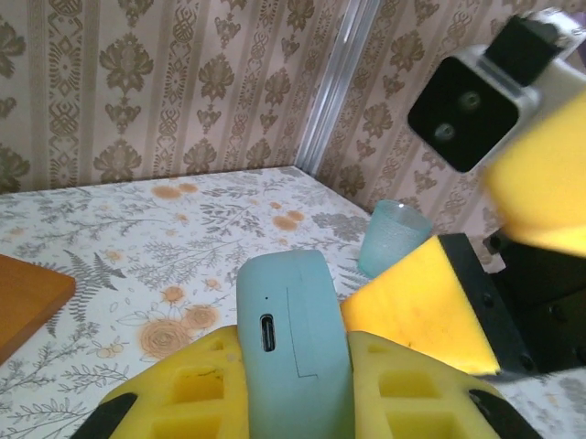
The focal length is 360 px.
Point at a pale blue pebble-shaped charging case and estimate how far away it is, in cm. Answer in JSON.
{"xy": [293, 330], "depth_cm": 8.0}
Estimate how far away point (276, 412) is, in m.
0.071
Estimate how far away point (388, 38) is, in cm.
67.5
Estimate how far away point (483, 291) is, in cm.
14.8
